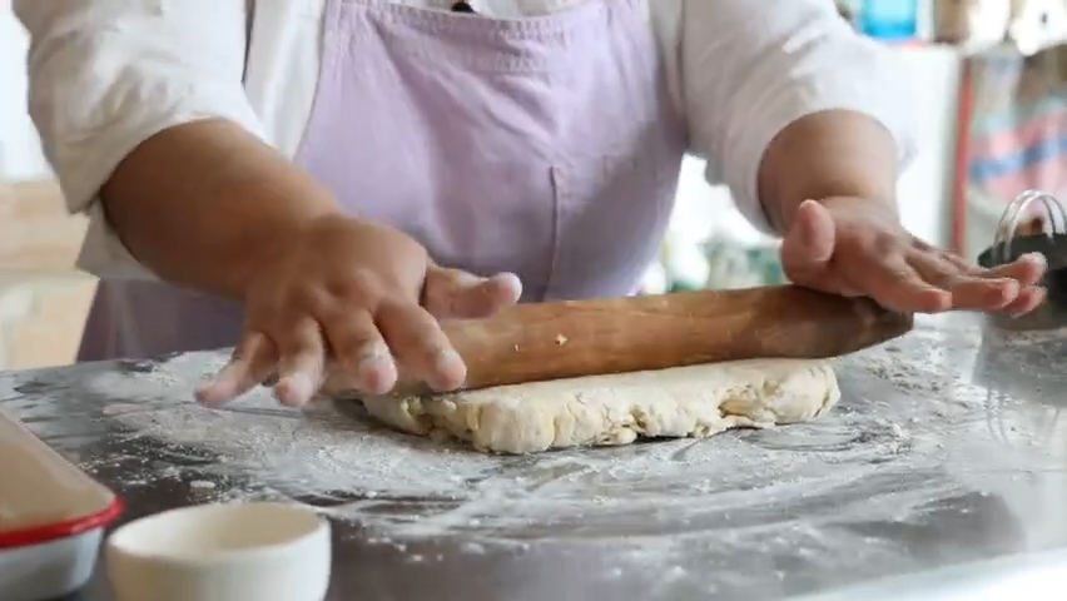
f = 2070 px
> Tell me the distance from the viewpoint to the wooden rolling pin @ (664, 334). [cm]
113.3 centimeters.
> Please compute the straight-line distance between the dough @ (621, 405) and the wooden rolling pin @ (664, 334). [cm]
8.0 centimeters.
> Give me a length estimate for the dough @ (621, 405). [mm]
243 millimeters.
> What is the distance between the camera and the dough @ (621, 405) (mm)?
1066 millimeters.
